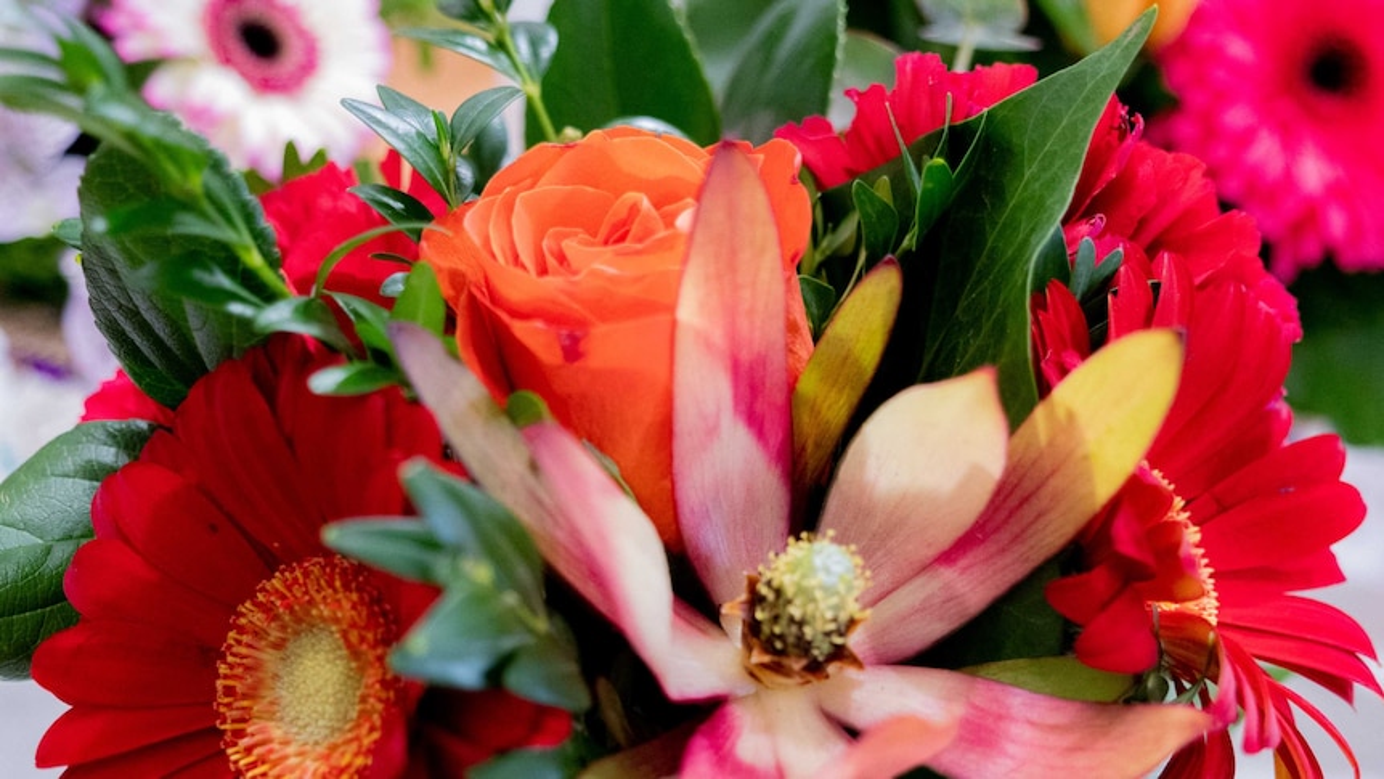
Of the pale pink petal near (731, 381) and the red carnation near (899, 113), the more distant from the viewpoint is the red carnation.
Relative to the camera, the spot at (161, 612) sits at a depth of 24.4 centimetres.
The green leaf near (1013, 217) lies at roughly 24.9 centimetres from the camera.
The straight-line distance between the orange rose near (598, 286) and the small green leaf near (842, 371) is 3.9 centimetres.
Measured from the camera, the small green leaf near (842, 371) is 24.2 centimetres away.
